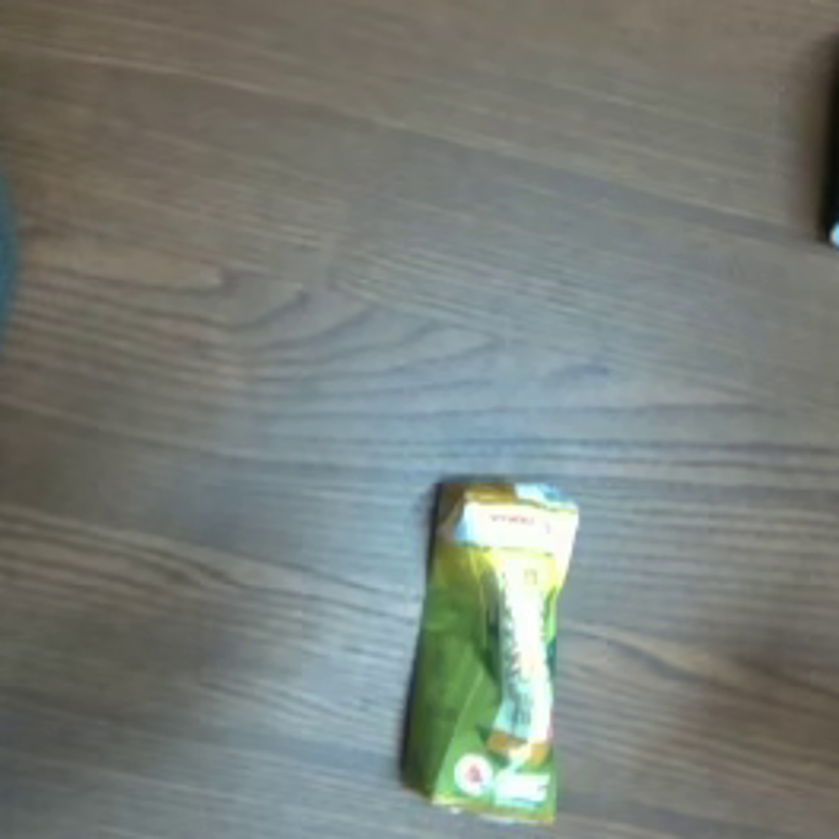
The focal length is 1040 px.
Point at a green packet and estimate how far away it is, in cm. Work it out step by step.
Pixel: (478, 745)
Edges: (478, 811), (502, 485)
Size in pixels = √((502 − 478)² + (811 − 485)²) = 327 px
True size ≈ 13.1 cm
Distance from the camera = focal length × true size ÷ size in pixels = 1040 × 13.1 ÷ 327 = 41.7 cm
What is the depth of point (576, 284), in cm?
49.8
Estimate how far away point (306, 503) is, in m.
0.459
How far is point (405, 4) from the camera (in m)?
0.508
